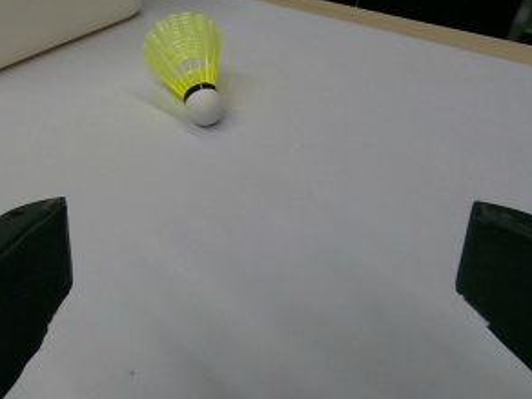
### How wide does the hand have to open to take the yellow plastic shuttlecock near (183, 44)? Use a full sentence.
For the yellow plastic shuttlecock near (183, 44), the width is 51 millimeters.

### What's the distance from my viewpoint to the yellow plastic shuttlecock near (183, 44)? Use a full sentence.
From where the picture was taken, the yellow plastic shuttlecock near (183, 44) is about 291 millimeters away.

